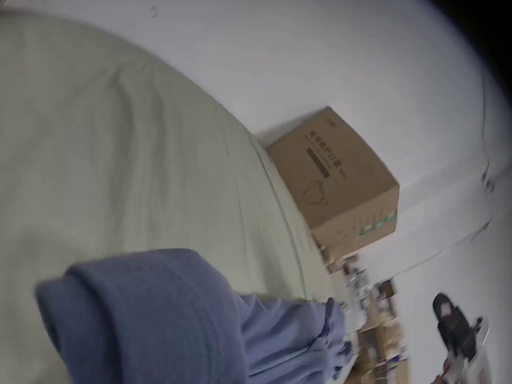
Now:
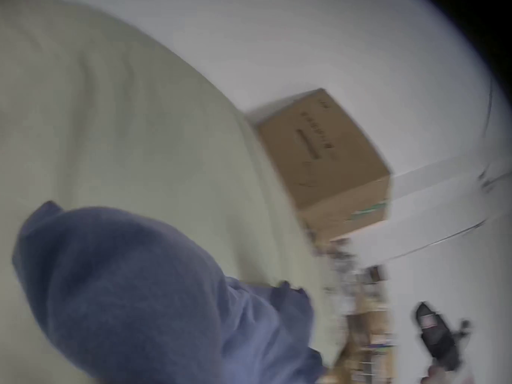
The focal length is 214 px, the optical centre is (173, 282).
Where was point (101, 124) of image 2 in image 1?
[134, 145]
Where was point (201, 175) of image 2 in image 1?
[223, 195]
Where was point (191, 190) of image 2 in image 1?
[216, 209]
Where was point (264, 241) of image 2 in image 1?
[283, 259]
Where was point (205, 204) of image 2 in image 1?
[229, 222]
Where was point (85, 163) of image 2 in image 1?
[124, 179]
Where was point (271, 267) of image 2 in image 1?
[290, 283]
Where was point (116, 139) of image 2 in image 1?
[148, 159]
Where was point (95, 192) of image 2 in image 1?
[135, 206]
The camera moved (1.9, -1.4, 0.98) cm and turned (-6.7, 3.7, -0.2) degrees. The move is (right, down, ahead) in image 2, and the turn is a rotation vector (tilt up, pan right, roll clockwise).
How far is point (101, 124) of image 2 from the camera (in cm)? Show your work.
In image 1: (134, 145)
Lens distortion: too large to triangulate
Depth by eye ~ 17.7 cm
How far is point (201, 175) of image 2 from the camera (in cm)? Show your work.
In image 1: (223, 195)
Lens distortion: too large to triangulate
Depth by eye ~ 29.5 cm
